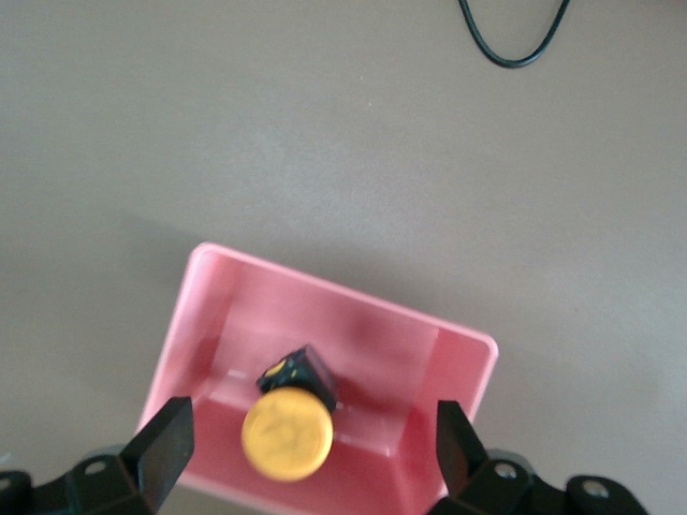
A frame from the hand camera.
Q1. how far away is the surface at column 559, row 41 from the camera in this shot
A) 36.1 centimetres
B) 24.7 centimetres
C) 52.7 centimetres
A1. B) 24.7 centimetres

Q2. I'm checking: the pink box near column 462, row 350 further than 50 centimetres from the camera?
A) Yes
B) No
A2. B) No

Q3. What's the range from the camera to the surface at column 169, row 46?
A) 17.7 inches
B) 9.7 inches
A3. B) 9.7 inches

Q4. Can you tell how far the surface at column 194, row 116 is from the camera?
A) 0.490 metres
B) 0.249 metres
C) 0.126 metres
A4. B) 0.249 metres

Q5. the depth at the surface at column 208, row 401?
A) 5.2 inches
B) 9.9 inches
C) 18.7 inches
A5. B) 9.9 inches

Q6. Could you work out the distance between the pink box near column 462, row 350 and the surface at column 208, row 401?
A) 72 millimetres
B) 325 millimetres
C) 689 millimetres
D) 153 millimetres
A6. D) 153 millimetres

